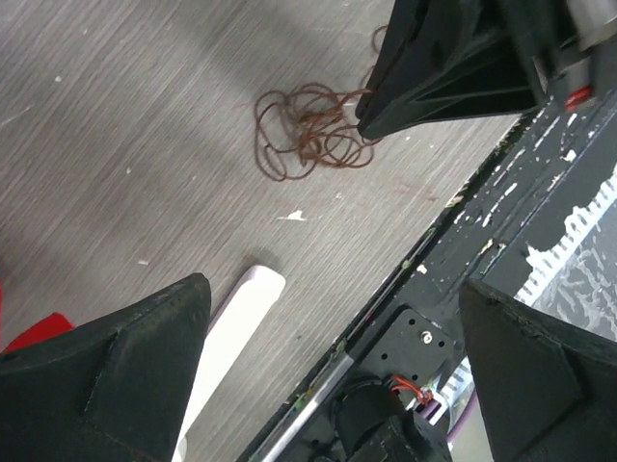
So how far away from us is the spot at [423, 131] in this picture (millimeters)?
345 millimeters
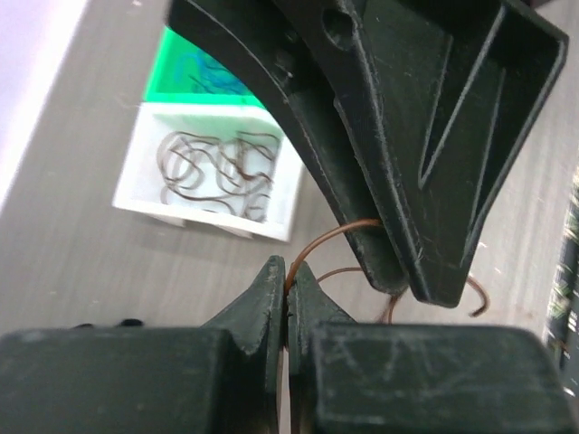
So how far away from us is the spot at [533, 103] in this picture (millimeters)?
104 millimeters
